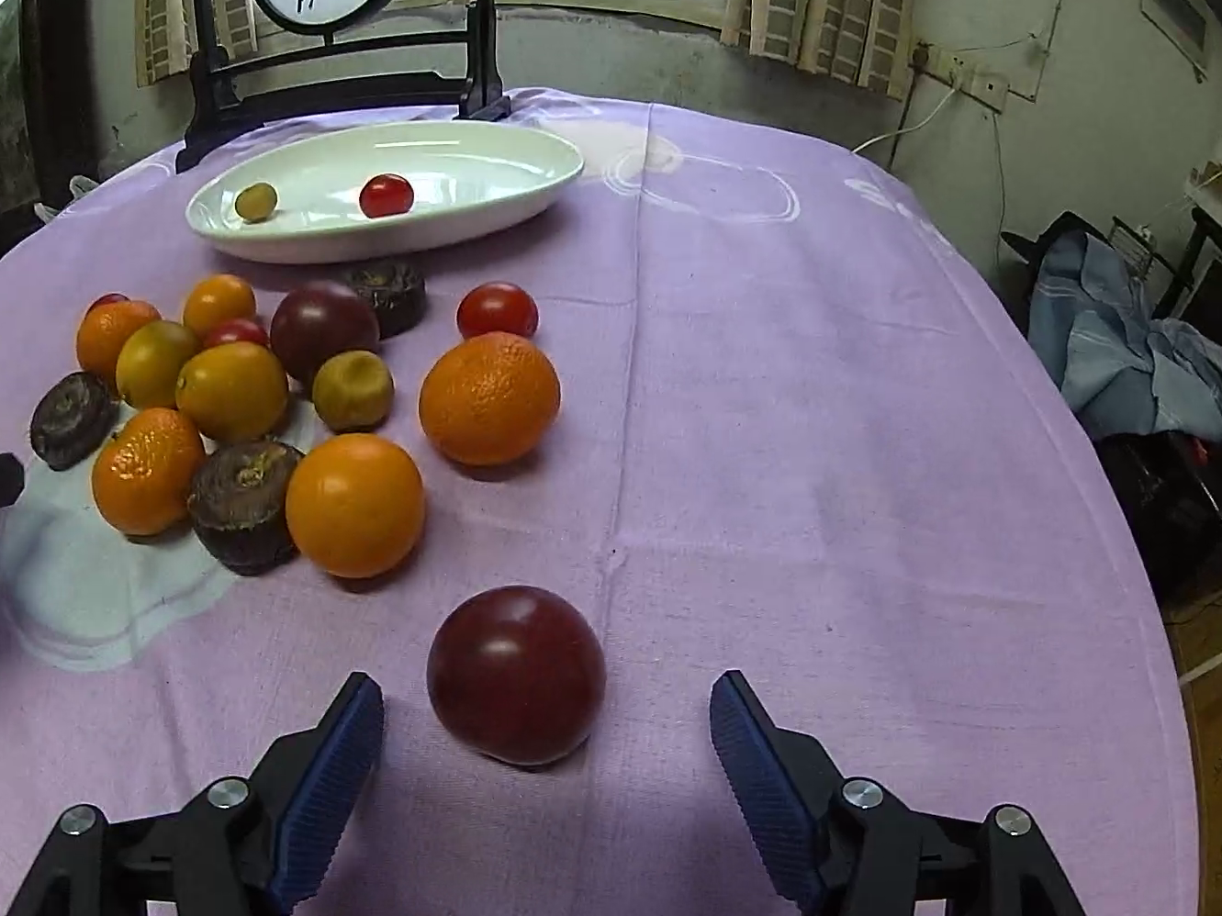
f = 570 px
Quick one: the dark red fruit at pixel (x=517, y=669) or the white oval plate at pixel (x=476, y=176), which is farther out from the camera?

The white oval plate

Let me know the depth of the red cherry tomato at pixel (x=497, y=305).

201 mm

Does the dark red fruit at pixel (x=517, y=669) fit in 90 mm of space side to side? Reply YES or NO.

YES

